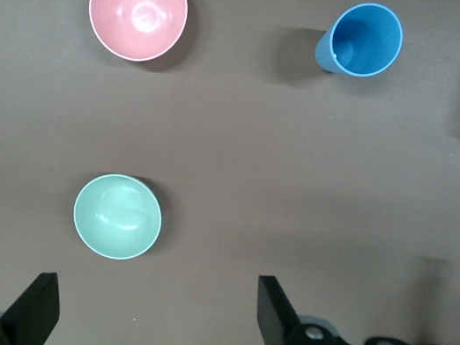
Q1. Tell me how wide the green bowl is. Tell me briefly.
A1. About 13.4 cm, judging by the image.

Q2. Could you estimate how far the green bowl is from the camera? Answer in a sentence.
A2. It's 56.3 cm away.

